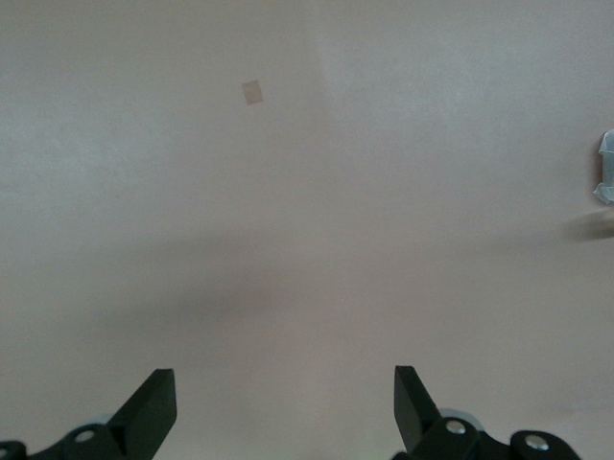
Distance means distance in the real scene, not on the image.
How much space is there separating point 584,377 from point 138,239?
737mm

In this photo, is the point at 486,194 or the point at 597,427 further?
the point at 597,427

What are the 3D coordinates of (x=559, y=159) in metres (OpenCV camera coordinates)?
(0.356, -0.107, 0.525)

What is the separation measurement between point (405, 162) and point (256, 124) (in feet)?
0.712

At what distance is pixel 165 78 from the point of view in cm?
50.9

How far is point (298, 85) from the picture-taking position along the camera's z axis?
0.509m

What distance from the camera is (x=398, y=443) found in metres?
0.625

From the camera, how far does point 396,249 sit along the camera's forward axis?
0.556 meters

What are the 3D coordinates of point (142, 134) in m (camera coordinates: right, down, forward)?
(-0.238, -0.142, 0.526)

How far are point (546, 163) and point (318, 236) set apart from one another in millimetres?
343

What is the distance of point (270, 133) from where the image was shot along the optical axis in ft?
1.717

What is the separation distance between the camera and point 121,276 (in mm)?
571

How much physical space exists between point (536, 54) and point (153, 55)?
0.519 metres

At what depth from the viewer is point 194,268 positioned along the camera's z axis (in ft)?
1.860

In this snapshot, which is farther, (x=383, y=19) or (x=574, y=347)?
(x=574, y=347)

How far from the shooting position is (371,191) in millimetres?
538

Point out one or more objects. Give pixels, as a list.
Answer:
- box (604, 168)

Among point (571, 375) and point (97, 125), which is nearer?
point (97, 125)
